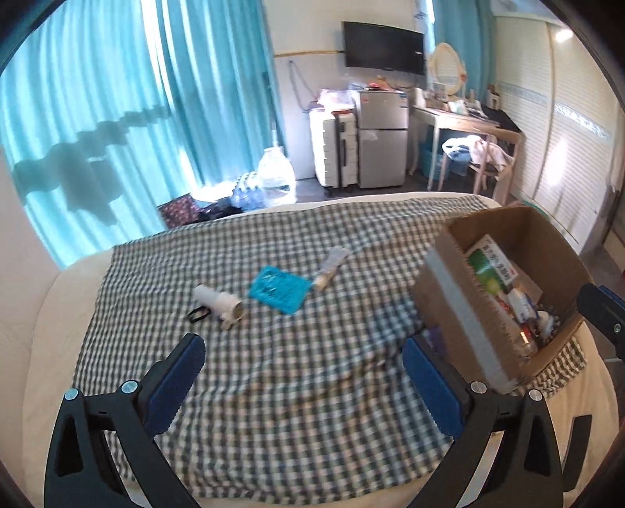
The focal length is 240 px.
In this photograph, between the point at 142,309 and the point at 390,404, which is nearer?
the point at 390,404

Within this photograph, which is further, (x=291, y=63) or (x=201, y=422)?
(x=291, y=63)

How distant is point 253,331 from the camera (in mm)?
376

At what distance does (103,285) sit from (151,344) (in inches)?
10.27

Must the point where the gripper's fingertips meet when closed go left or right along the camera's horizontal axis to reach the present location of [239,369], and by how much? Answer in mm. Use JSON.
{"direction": "left", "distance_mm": 95}

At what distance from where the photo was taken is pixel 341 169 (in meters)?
1.669

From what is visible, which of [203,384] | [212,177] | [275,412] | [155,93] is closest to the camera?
[275,412]

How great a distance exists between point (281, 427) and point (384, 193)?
1.833 metres

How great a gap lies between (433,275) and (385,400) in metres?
0.181

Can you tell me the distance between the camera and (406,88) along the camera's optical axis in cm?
150.2

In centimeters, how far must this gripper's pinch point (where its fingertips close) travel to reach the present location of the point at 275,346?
23.8

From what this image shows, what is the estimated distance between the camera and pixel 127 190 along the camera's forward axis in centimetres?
103.9

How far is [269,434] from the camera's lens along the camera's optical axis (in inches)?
10.25

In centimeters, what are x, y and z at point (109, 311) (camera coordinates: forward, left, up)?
(42.0, 44.8, -10.0)

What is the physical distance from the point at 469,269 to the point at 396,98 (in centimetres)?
169.1

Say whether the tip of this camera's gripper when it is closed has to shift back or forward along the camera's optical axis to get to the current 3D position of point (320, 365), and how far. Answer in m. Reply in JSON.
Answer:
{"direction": "forward", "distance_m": 0.195}

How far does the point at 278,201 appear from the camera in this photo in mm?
1658

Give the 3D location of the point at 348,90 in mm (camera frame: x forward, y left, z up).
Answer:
(1402, -337, 1310)

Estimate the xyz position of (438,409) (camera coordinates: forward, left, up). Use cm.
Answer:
(6.7, -5.0, -5.2)

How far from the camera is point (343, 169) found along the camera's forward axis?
167.4 cm

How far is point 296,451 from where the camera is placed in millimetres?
240

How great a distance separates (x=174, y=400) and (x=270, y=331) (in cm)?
30.2

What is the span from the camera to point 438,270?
0.282m

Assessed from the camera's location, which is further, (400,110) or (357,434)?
(400,110)

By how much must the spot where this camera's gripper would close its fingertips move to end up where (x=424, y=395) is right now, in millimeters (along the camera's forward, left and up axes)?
(-50, -51, -18)

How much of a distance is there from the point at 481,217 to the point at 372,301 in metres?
0.224

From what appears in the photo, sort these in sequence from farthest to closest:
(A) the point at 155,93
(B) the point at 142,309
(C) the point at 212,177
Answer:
(C) the point at 212,177 > (A) the point at 155,93 > (B) the point at 142,309
